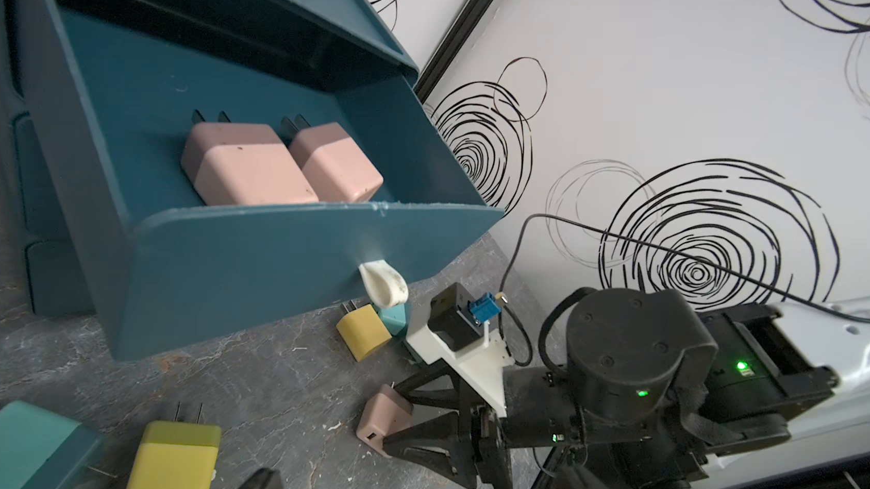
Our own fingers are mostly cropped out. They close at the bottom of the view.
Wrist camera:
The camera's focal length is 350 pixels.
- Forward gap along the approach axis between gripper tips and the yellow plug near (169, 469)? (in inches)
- Close to 2.8 inches.
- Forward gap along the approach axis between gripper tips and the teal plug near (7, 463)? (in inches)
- Close to 1.9 inches.
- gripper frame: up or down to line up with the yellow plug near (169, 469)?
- It's down in the gripper's frame.
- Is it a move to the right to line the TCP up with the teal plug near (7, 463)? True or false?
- False.
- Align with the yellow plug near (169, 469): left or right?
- Left for the yellow plug near (169, 469).
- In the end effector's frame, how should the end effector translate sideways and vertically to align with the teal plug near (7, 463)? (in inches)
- The gripper should go 7.7 inches to the left and 2.2 inches down.
